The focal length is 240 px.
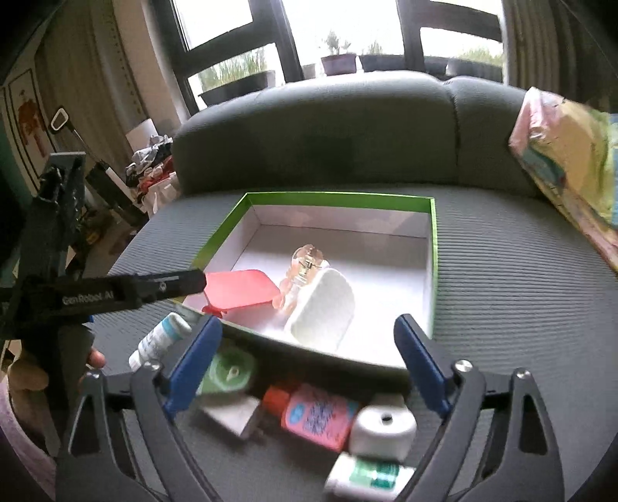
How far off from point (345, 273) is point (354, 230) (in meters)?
0.078

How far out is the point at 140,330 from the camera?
296 millimetres

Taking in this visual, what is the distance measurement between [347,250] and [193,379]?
27.2 centimetres

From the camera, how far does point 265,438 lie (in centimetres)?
17.4

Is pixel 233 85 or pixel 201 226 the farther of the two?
pixel 233 85

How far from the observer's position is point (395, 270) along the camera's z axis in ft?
0.927

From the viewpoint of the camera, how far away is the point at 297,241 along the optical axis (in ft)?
1.177

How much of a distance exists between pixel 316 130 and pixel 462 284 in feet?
1.327

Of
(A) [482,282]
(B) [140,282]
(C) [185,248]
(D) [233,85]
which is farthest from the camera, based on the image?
(D) [233,85]

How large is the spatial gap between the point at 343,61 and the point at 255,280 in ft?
3.855

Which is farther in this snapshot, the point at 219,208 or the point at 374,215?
the point at 219,208

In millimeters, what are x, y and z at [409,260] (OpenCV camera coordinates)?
(128, 10, 287)

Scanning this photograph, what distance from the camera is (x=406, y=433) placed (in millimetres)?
120

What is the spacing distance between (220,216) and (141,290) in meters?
0.385

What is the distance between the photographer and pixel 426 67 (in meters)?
0.729

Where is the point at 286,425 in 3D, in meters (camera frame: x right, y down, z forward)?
(-0.020, 0.141, 0.156)

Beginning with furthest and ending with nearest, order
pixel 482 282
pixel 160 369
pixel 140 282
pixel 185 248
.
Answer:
pixel 185 248, pixel 482 282, pixel 140 282, pixel 160 369

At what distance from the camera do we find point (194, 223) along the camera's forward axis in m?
0.468

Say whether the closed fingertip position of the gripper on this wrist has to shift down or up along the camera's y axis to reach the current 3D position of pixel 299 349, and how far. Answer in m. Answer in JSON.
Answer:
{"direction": "down", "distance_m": 0.039}

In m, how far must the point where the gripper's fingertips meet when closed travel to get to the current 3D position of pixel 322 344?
0.099

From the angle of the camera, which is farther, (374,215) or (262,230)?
(262,230)

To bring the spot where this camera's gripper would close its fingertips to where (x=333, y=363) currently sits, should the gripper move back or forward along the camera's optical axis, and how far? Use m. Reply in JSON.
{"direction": "forward", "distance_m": 0.046}

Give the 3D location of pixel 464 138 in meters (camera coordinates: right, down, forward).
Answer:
(0.309, -0.227, 0.359)

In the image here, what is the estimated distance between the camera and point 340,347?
23.1 centimetres

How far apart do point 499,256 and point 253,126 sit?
55.5cm

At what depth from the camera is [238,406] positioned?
0.600ft

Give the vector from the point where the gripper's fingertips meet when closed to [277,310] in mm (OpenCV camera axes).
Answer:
(-40, 33, 150)
